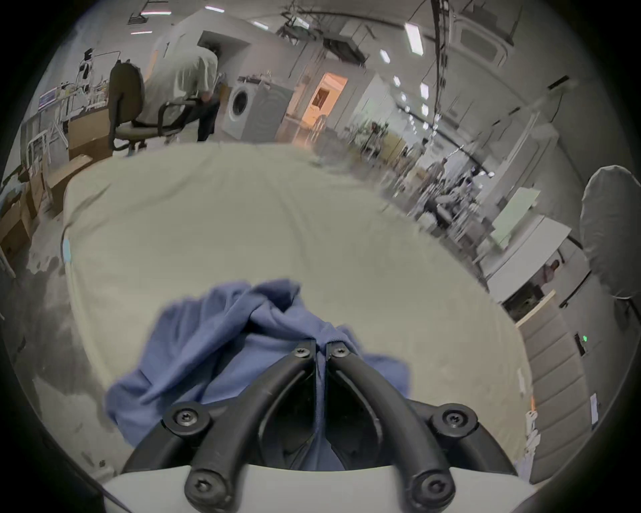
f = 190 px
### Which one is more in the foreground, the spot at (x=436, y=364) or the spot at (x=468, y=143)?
the spot at (x=436, y=364)

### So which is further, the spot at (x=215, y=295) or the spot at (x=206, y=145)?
the spot at (x=206, y=145)

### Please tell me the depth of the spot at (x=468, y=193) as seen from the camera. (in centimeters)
293.0 cm

